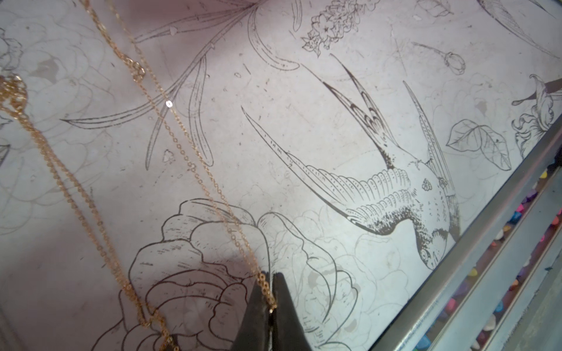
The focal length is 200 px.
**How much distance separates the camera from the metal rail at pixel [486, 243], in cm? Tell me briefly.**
Roughly 14.7 centimetres from the viewpoint.

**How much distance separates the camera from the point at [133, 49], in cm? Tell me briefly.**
Roughly 11.7 centimetres from the viewpoint.

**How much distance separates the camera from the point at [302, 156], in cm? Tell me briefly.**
Roughly 12.8 centimetres from the viewpoint.

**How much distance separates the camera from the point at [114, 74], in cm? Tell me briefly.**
Roughly 11.2 centimetres from the viewpoint.

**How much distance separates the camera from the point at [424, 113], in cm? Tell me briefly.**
Roughly 15.5 centimetres from the viewpoint.

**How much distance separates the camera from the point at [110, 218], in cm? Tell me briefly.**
Roughly 10.1 centimetres from the viewpoint.

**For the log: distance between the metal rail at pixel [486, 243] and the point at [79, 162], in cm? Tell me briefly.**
Roughly 27.0 centimetres.

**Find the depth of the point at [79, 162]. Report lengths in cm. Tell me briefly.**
10.2 centimetres.

